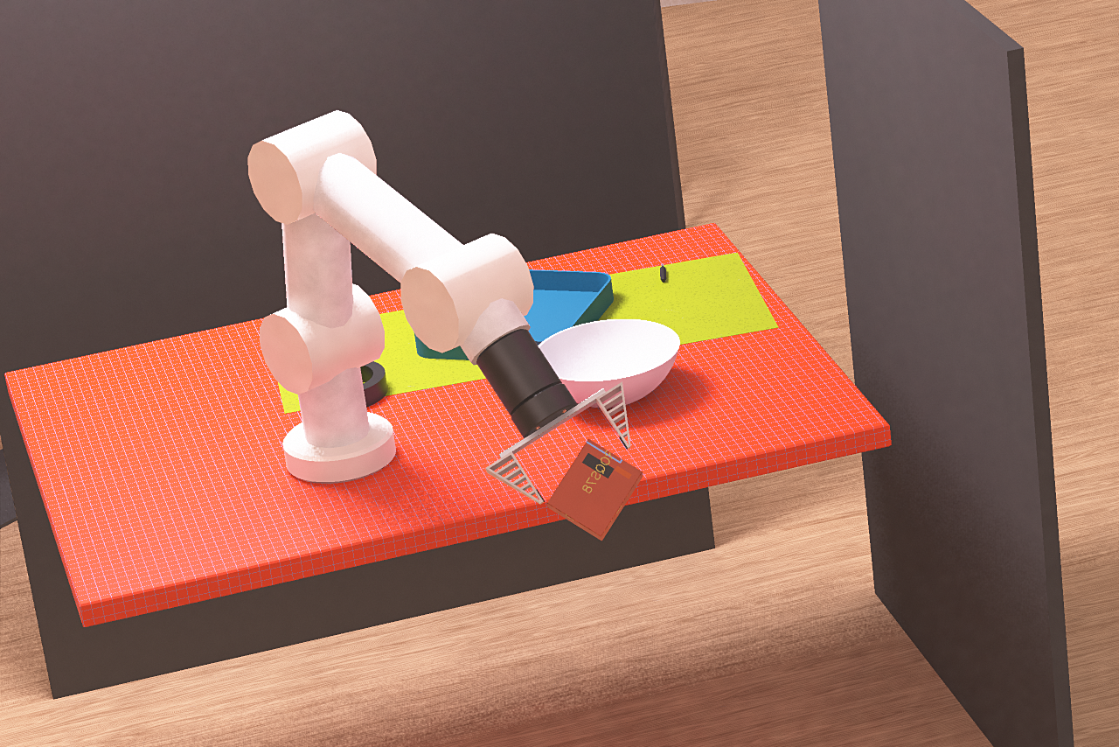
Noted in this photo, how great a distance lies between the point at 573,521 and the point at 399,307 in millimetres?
847

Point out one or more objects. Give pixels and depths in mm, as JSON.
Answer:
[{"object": "box", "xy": [594, 489], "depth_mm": 4049}]

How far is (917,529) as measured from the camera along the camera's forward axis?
497.8 cm

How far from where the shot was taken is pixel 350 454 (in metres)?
4.369

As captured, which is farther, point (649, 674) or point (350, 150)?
point (649, 674)

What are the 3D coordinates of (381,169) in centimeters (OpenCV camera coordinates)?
(-24.2, -27.7, 509.4)

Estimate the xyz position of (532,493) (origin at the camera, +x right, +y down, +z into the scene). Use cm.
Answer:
(-2.9, 13.0, 406.2)

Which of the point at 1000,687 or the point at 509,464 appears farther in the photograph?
the point at 1000,687

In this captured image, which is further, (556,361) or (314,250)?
(556,361)

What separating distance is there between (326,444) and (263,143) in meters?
0.388

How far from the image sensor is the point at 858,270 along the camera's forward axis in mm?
4989

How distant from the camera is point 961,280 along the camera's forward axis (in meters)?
4.550

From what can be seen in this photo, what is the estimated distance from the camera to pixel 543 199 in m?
5.172

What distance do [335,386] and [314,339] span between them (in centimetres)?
7.5

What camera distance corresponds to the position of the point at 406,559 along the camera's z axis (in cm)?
532.6

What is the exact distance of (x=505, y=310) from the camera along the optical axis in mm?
4080

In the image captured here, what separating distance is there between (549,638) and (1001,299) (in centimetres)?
110.1

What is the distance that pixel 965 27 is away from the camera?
170.28 inches
